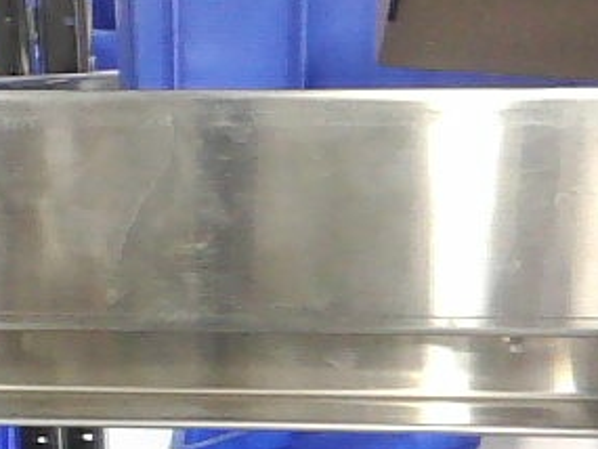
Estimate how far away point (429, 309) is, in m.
0.296
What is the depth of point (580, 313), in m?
0.295
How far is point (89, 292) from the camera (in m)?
0.303
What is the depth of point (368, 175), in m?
0.289
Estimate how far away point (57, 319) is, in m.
0.305
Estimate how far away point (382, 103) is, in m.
0.283
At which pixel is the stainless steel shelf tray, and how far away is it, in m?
(496, 261), 0.293 m
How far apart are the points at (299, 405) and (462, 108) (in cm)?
10.7
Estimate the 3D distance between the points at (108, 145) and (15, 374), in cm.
8.9
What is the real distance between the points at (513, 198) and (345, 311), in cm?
5.6
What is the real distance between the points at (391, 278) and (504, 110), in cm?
5.5
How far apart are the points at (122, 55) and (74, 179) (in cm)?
30.0
